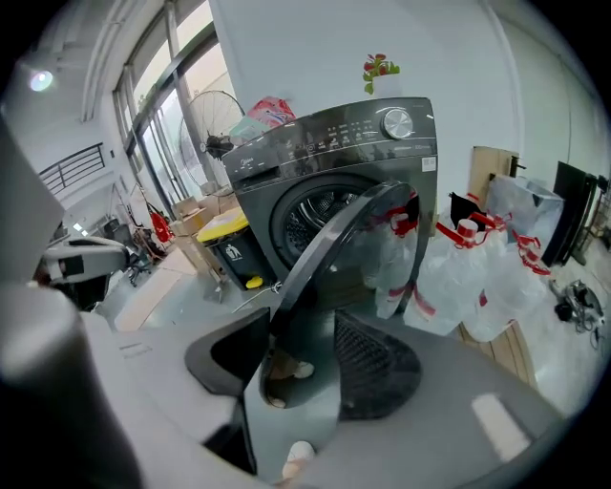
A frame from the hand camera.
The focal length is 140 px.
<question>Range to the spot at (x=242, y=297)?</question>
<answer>38.3 in</answer>
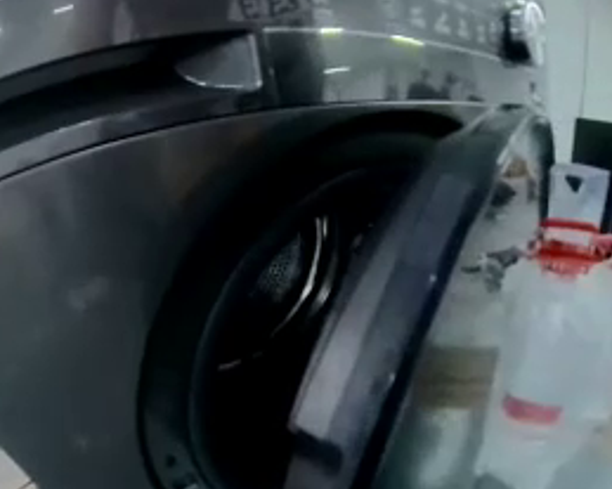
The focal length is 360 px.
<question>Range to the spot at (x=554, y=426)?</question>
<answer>19.7 in</answer>
